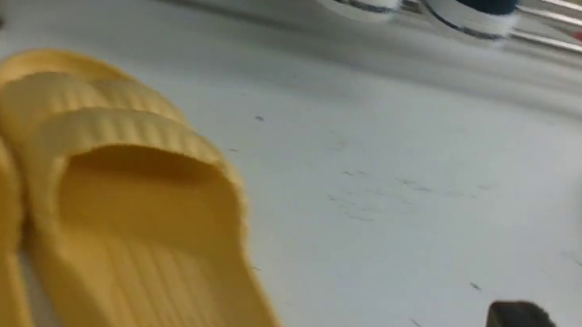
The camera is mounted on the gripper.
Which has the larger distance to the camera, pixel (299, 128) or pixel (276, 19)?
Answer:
Pixel (276, 19), it's more distant.
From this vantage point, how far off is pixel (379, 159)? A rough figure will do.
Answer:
It's about 0.49m away.
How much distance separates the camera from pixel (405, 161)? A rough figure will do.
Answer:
About 0.50m.
